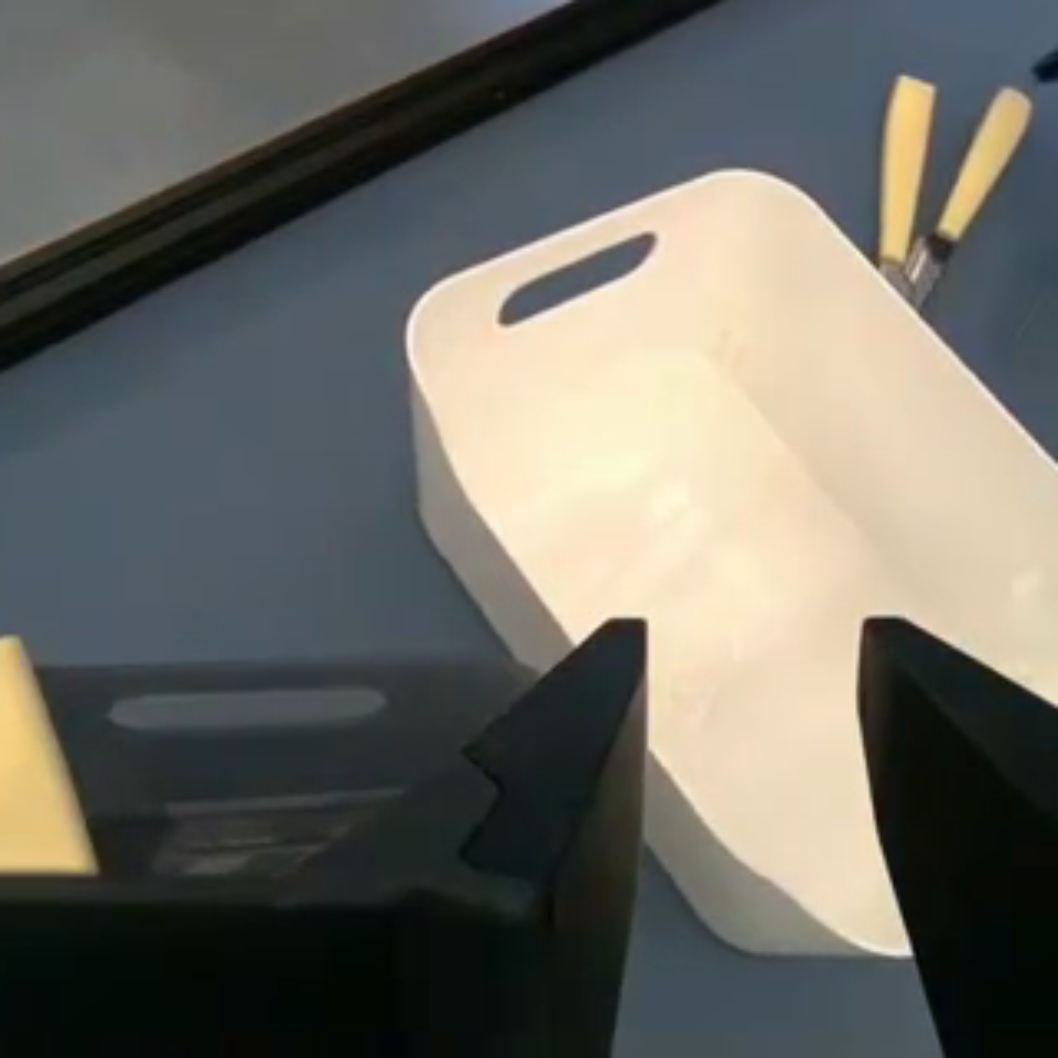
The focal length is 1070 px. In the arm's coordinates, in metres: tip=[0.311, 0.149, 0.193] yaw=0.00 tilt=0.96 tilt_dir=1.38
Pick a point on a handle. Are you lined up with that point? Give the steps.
Handle: pixel (910, 117)
Where the gripper would land if it went straight down: (486, 970)
Gap right in the picture: about 0.155 m
Gap up in the picture: about 0.349 m
Picture right, in the arm's axes = (cos(yaw), sin(yaw)) = (cos(0.00), sin(0.00)) = (1.000, 0.000)
Picture up, in the arm's axes = (-sin(yaw), cos(yaw)) = (0.000, 1.000)
Move = gap right * picture right + gap up * picture up = 0.155 * (1.000, 0.000) + 0.349 * (0.000, 1.000) = (0.155, 0.349) m
Target = tip + move = (0.311, 0.149) + (0.155, 0.349) = (0.466, 0.498) m
Length of the move = sqrt(0.155^2 + 0.349^2) = 0.382 m
Lined up (within 0.02 m)? 0.382 >= 0.02, so no
